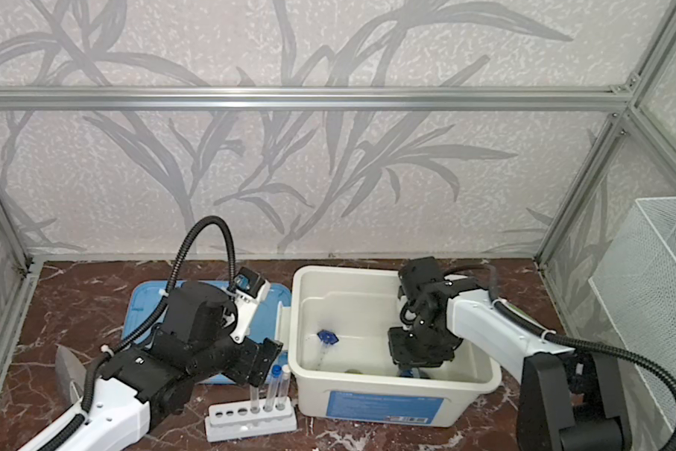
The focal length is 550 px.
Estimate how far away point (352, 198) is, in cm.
118.1
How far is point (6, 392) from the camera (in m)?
1.028
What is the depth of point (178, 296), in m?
0.609
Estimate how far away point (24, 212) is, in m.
1.184
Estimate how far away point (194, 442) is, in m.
0.963
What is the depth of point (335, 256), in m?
1.278
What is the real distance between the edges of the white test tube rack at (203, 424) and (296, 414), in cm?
16.2
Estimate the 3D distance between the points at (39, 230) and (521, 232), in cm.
109.0
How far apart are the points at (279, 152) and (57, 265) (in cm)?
56.2
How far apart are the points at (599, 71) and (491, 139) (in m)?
0.200
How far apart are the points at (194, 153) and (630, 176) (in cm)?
82.4
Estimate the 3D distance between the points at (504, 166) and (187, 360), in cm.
84.4
